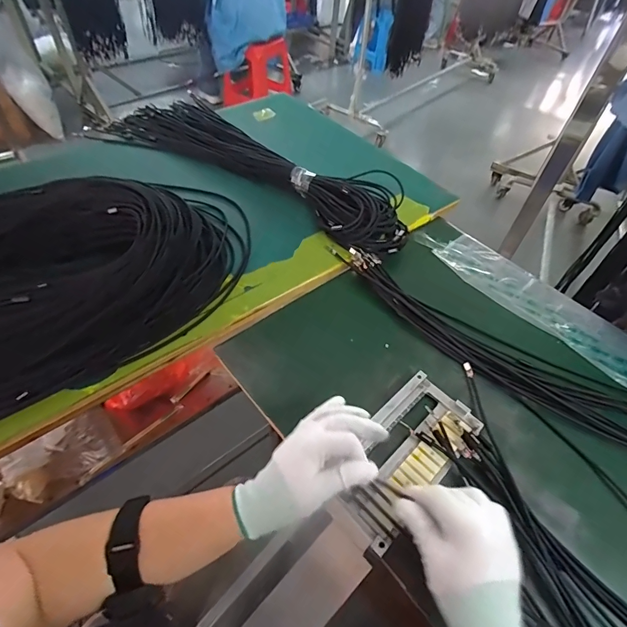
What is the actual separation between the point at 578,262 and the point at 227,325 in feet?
3.451

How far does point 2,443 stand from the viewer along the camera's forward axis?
426mm

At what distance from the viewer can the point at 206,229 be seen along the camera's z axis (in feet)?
1.938

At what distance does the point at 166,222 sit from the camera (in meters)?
0.510

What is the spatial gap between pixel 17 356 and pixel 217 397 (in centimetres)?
43.7

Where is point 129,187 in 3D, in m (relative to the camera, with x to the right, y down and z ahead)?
(-0.265, -0.181, 0.555)

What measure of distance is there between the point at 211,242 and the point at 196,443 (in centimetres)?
47.4

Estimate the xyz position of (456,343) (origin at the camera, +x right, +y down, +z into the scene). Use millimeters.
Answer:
(202, 42, 546)

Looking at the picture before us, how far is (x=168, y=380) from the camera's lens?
801 mm

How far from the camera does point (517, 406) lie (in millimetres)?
492

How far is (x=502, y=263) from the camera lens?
661 millimetres

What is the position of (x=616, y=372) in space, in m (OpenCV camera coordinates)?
(0.415, 0.082, 0.528)

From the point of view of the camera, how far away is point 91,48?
203.3 centimetres

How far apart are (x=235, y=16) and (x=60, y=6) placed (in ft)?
3.043

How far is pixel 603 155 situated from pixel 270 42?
200.7cm

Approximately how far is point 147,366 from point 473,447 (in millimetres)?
408

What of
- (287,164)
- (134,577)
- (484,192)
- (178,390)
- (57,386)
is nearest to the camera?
(134,577)

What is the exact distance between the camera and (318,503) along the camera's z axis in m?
0.350

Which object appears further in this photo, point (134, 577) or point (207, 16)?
point (207, 16)

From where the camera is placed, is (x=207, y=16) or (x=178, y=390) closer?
(x=178, y=390)

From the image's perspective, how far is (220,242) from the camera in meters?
0.599

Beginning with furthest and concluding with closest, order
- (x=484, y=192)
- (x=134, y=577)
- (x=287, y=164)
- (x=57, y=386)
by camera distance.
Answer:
(x=484, y=192) > (x=287, y=164) > (x=57, y=386) > (x=134, y=577)

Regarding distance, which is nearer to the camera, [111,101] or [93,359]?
[93,359]
